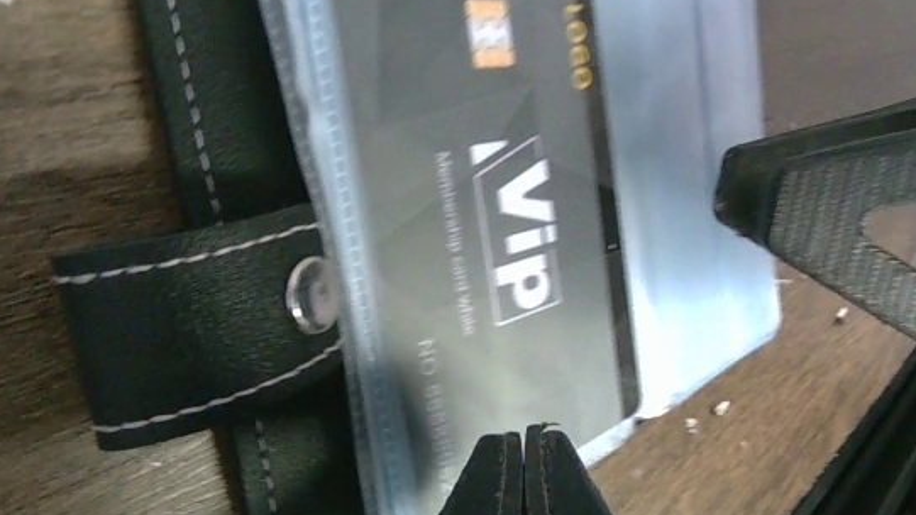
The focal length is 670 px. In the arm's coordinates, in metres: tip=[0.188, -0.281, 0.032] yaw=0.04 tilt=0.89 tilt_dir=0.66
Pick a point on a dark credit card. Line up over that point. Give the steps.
Dark credit card: at (496, 209)
Where the gripper would land: (465, 454)
Error right in the image ≈ 0.006 m
Error up in the image ≈ 0.039 m
Image right, in the arm's axes = (cos(yaw), sin(yaw)) = (cos(0.04), sin(0.04)) = (0.999, 0.040)
Image up, in the arm's axes = (-sin(yaw), cos(yaw)) = (-0.040, 0.999)
Move = error right × image right + error up × image up = 0.006 × (0.999, 0.040) + 0.039 × (-0.040, 0.999) = (0.004, 0.039) m
New position = tip + move = (0.188, -0.281) + (0.004, 0.039) = (0.192, -0.242) m
Length of the move = √(0.004² + 0.039²) = 0.039 m
Lined up to begin with (within 0.02 m)? 0.039 ≥ 0.02, so no
